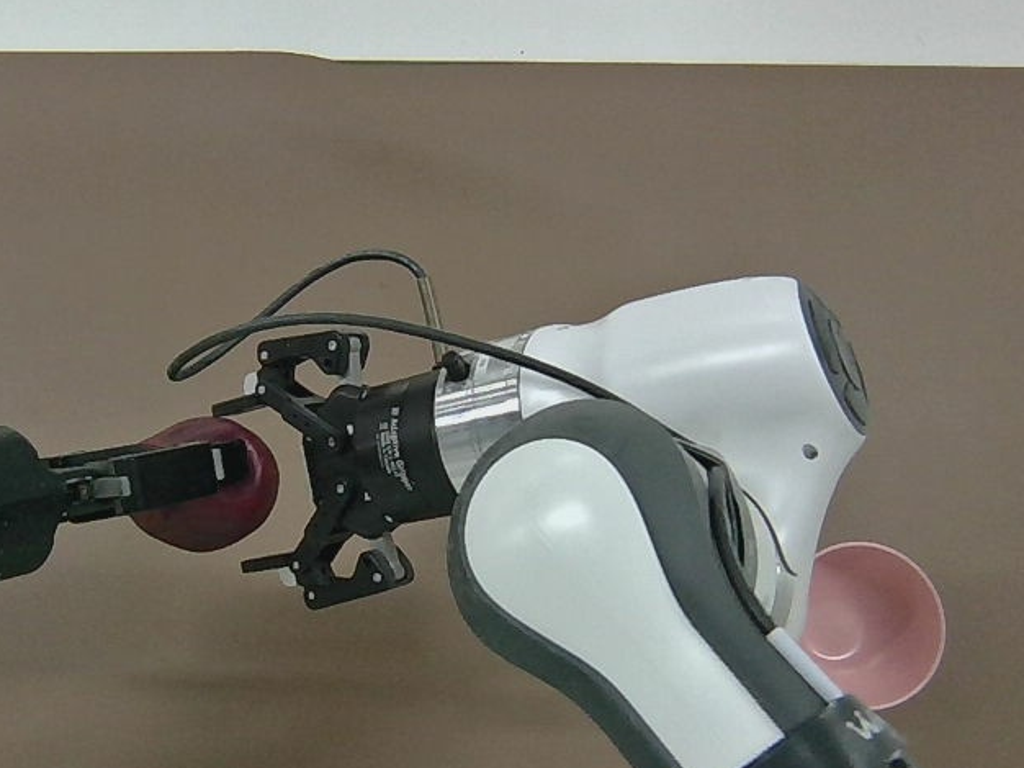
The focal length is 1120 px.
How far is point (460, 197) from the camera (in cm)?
91.2
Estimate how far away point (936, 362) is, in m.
0.896
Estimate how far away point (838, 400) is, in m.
0.447
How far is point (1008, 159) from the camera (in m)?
0.929
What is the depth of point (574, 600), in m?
0.380
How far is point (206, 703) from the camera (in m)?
0.855
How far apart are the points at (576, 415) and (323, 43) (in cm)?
64.4
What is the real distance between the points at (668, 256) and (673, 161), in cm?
8.1
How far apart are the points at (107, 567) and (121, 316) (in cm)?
20.0
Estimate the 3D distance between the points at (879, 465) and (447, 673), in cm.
38.1
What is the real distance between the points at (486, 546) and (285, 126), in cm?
62.1
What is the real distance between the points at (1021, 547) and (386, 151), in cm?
59.4
